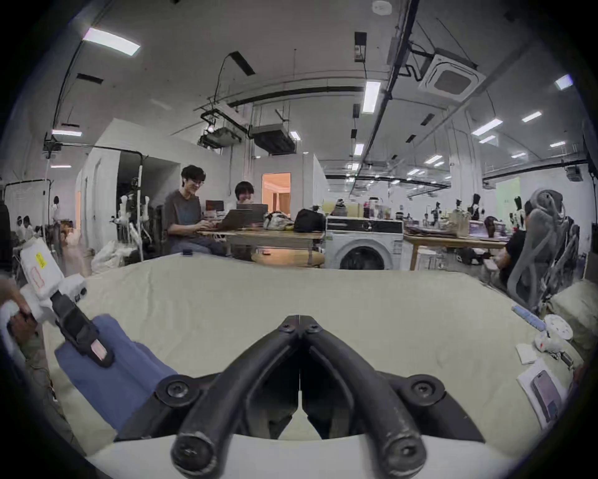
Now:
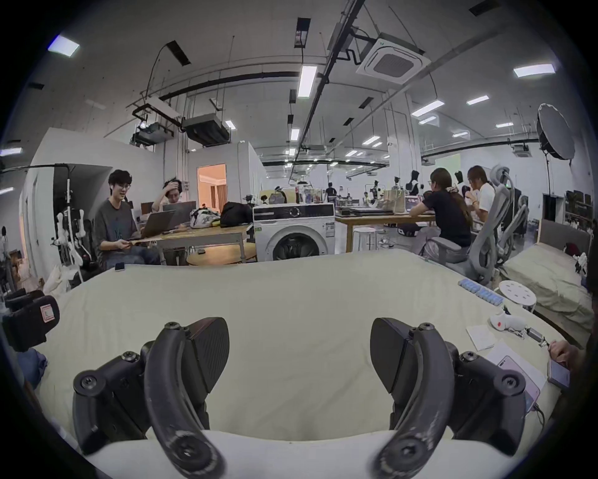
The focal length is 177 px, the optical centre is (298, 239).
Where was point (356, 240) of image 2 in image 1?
[418, 262]
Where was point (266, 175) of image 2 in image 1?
[328, 187]
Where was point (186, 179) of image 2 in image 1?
[252, 183]
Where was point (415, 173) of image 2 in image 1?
[476, 197]
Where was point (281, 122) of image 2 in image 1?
[345, 136]
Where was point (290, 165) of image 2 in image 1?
[351, 179]
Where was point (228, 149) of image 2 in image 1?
[294, 159]
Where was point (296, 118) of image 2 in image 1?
[360, 132]
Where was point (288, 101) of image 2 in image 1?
[352, 115]
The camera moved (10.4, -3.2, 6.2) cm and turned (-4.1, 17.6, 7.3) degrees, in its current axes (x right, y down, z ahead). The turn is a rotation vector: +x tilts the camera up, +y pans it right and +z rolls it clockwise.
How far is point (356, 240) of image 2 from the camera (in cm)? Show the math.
Match in image 1: (418, 262)
Lens distortion: too large to triangulate
Estimated depth ≈ 242.3 cm
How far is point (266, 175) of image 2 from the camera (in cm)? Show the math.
Match in image 1: (328, 187)
Lens distortion: small
Corrected for the turn = (328, 187) rotated by (4.1, -17.6, -7.3) degrees = (265, 173)
Parallax in y = 173 - 175 = -2 px, too small to triangulate
Estimated depth ≈ 766.4 cm
